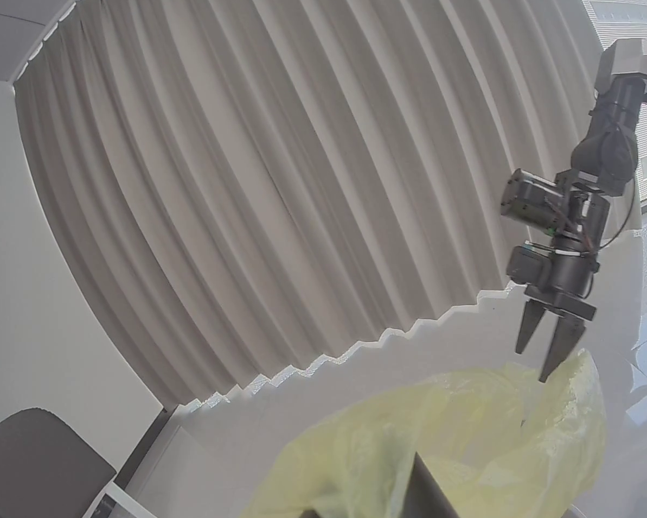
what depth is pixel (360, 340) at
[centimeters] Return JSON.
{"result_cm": 156.9}
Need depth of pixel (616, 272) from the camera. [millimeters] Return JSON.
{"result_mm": 896}
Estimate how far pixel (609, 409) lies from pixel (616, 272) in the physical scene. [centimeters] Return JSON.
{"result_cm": 81.9}
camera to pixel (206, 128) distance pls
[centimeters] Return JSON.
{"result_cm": 129.2}
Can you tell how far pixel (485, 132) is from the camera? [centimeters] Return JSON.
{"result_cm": 112.3}
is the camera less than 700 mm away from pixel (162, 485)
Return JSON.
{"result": false}
